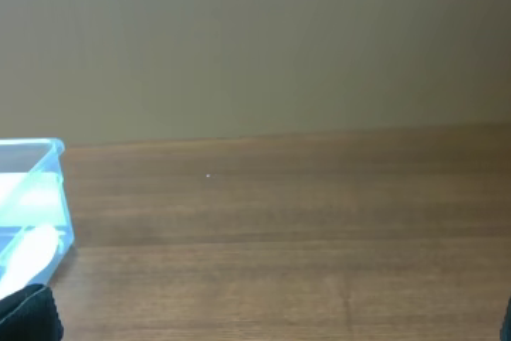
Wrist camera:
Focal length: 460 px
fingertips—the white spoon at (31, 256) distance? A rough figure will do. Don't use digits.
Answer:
Thirty-seven centimetres
